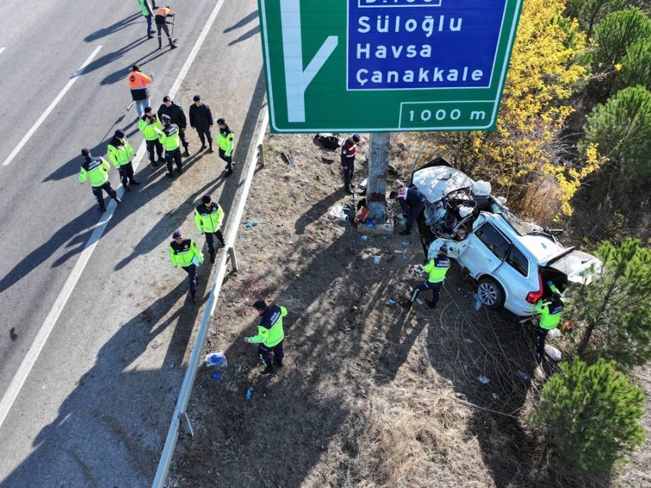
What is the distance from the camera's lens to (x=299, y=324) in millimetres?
10627

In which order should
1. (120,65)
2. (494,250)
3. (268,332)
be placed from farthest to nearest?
(120,65) → (494,250) → (268,332)

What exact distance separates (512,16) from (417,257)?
18.7 feet

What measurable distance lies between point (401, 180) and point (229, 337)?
7.20m

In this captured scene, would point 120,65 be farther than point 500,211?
Yes

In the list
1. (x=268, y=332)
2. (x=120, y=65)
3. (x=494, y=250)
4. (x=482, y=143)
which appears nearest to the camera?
(x=268, y=332)

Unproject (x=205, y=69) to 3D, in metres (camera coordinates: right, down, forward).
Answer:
(-3.90, -5.65, 17.08)

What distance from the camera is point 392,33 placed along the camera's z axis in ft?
28.6

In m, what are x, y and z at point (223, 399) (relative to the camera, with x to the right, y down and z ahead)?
(-1.77, 2.71, 9.13)

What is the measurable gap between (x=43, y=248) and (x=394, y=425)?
8542 mm

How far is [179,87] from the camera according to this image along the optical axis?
16.3 metres

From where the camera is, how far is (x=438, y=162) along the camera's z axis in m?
14.0

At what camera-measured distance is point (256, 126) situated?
49.7 ft

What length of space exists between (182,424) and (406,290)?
5598mm

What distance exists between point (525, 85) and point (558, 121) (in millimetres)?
1725

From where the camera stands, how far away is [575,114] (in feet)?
62.1

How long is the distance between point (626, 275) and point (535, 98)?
245 inches

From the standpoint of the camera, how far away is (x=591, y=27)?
67.7ft

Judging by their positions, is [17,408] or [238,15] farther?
[238,15]

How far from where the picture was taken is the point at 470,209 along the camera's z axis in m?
12.0

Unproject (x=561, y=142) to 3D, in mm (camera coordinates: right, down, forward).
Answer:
(7254, -3127, 15972)

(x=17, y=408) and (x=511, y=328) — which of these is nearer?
(x=17, y=408)

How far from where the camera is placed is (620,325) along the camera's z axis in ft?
32.2
